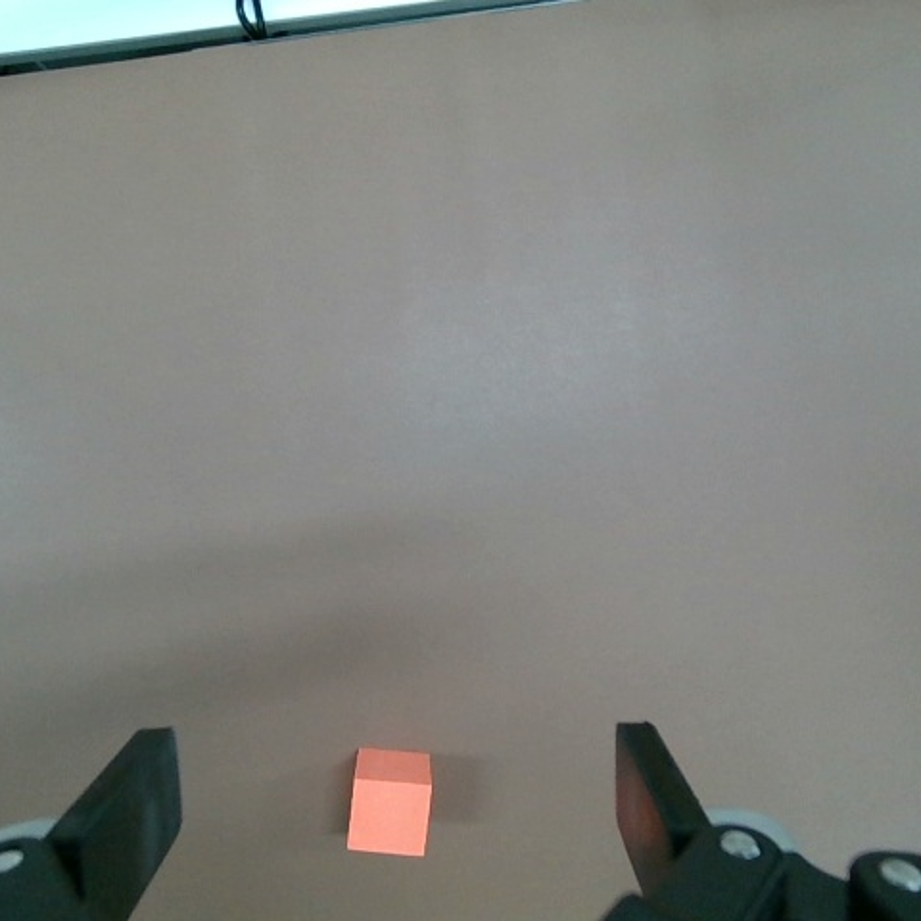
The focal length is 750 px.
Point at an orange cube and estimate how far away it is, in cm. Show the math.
Location: (390, 801)
Endpoints: (352, 798), (430, 806)
Span in the image = sqrt((430 - 352)^2 + (806 - 798)^2) = 78 px
Actual span: about 6.3 cm
Depth = focal length * actual span / span in the image = 750 * 6.3 / 78 = 60.6 cm
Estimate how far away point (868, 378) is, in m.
0.644
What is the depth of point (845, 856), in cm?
66.8
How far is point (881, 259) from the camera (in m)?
0.638
